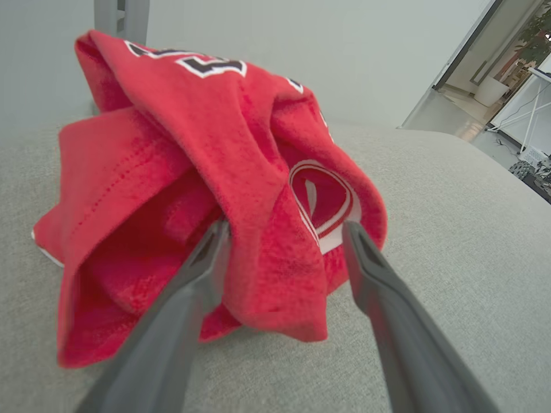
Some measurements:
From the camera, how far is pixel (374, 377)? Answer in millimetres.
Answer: 189 millimetres
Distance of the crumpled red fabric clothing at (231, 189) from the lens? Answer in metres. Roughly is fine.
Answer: 0.10 metres
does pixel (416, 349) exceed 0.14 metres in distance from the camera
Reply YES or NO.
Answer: NO
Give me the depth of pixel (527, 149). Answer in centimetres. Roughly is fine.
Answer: 277 centimetres
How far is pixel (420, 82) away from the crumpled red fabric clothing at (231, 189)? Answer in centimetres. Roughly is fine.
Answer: 111 centimetres
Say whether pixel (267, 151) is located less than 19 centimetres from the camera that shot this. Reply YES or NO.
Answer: YES
